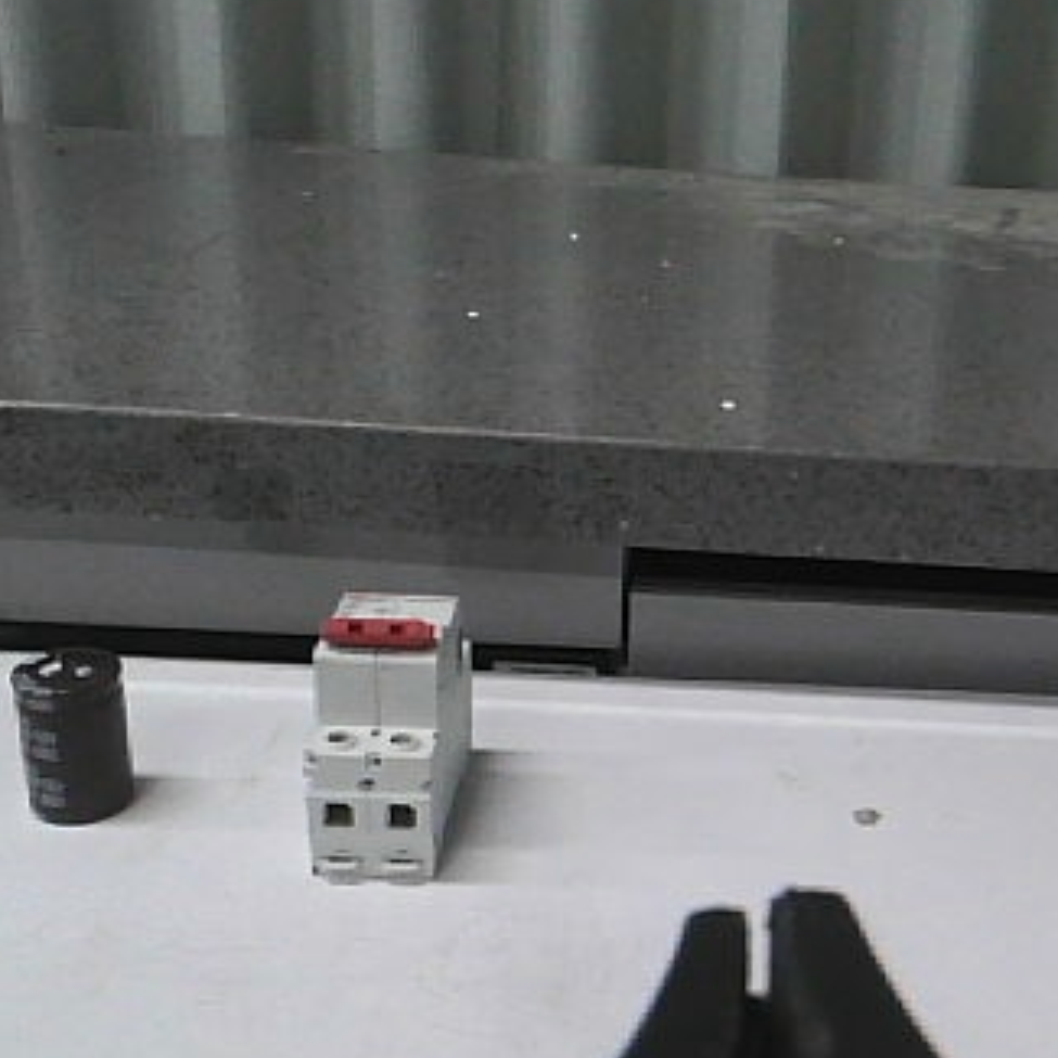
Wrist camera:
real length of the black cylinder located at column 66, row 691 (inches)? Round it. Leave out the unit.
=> 2
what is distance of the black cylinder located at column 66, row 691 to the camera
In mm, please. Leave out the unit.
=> 467
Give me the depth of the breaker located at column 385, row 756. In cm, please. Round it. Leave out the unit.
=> 45
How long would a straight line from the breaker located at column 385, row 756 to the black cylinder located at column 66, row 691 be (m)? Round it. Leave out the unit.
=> 0.10
